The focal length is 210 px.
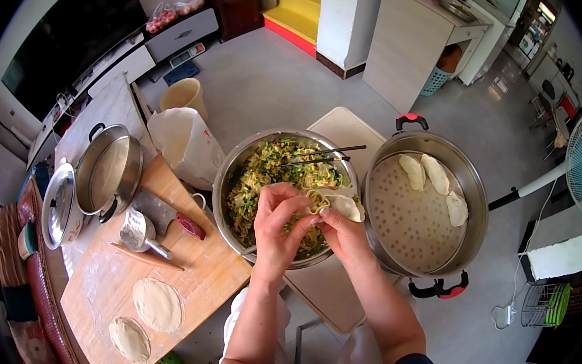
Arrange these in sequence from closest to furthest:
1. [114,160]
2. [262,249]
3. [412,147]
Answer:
1. [262,249]
2. [412,147]
3. [114,160]

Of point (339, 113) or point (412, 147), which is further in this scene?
point (339, 113)

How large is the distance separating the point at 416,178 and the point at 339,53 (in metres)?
1.073

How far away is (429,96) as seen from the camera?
1.236 meters

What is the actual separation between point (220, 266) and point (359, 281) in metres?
0.328

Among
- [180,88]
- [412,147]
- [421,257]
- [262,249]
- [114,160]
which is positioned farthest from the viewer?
[180,88]

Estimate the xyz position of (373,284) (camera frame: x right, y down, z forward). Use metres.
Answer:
(0.136, 0.169, 0.305)

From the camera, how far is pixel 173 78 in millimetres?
1375

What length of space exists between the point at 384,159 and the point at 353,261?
0.304m

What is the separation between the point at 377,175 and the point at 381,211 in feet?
0.301

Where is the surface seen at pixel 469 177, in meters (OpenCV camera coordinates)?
(0.459, -0.015, 0.406)

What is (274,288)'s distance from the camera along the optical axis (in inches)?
11.86

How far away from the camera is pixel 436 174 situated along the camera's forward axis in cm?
45.8

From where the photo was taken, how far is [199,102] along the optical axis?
40.96 inches

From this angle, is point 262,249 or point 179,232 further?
point 179,232

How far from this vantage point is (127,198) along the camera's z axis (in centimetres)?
54.1

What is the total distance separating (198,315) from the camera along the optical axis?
42.5 centimetres

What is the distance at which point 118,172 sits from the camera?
0.591 m

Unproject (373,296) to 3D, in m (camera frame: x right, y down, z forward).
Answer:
(0.139, 0.193, 0.302)

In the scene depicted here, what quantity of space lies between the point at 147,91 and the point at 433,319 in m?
2.599

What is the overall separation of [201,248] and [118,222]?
0.349 metres

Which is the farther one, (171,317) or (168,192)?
(168,192)

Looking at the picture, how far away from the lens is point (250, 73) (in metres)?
1.399
